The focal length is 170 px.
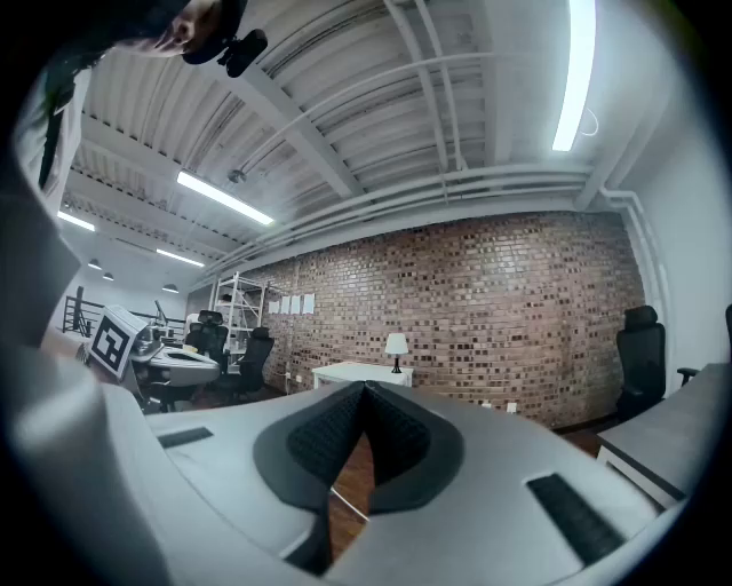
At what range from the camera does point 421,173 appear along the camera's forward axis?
1.727 meters

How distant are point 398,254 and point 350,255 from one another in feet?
2.124

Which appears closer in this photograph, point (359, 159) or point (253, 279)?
point (359, 159)

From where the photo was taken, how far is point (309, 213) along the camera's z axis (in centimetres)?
249.5

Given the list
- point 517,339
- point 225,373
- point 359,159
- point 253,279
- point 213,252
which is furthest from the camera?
point 213,252

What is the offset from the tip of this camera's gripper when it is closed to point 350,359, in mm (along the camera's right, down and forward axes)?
(-166, 736, 1806)

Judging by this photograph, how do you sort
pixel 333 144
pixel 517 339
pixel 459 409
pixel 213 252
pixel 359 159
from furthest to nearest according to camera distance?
pixel 213 252
pixel 359 159
pixel 333 144
pixel 517 339
pixel 459 409

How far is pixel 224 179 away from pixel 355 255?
6.703 feet

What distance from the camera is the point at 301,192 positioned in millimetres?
2045

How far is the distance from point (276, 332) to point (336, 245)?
167.8cm

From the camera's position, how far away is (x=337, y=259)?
2.310 meters

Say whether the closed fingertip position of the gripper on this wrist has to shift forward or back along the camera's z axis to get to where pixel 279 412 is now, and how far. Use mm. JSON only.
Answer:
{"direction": "back", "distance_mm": 37}

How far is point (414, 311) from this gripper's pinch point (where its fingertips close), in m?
1.701

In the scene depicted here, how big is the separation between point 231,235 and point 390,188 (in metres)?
3.335

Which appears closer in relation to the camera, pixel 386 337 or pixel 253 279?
pixel 386 337

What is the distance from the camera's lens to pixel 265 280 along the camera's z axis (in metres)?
2.996

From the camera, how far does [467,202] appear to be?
1.667 meters

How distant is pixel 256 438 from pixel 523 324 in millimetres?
1907

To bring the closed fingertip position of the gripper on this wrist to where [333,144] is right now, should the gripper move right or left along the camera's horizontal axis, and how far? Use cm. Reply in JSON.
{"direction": "left", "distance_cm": 31.3}

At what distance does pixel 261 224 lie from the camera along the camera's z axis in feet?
8.820

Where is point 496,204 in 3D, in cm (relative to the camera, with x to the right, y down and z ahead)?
(144.9, -96.6, 151.0)

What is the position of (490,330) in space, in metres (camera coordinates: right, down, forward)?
(1.145, 0.353, 1.366)

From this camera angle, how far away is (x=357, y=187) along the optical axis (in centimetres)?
184.5

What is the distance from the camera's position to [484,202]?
62.19 inches

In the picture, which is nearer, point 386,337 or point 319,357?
point 386,337

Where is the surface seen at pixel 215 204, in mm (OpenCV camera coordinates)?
(-2338, -1367, 2012)

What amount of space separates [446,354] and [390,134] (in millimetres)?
2156
